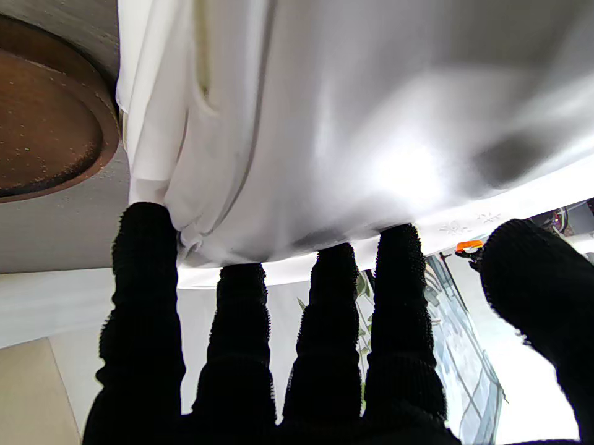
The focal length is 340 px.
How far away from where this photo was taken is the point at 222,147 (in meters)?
0.069

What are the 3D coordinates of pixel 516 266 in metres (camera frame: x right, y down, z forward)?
(0.043, 0.009, 0.069)

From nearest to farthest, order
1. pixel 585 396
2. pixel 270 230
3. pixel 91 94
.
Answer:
pixel 585 396 → pixel 270 230 → pixel 91 94

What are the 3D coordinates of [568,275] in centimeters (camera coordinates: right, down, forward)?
(4.9, 1.0, 6.4)

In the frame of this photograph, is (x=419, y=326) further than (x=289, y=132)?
Yes

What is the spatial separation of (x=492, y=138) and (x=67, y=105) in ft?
0.473

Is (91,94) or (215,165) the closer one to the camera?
(215,165)

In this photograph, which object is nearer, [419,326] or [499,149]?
[499,149]

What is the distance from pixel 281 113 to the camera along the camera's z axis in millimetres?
61

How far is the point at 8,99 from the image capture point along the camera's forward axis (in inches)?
4.50

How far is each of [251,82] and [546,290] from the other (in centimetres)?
6.5

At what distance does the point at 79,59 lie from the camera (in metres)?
0.119

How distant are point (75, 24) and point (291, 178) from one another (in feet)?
0.337

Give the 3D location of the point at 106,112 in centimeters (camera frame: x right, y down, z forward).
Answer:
(-7.9, -4.6, 13.5)

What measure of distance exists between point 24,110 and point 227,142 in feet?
0.352

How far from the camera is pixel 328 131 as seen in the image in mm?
64

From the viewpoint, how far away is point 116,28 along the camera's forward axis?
0.117 meters

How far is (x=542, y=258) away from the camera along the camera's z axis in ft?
0.221

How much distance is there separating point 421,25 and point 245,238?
2.42 inches

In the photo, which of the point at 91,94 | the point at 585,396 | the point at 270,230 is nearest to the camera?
the point at 585,396

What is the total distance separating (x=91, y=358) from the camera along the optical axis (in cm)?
37.0

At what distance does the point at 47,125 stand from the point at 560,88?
165 mm

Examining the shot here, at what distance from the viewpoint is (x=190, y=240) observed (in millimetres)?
96
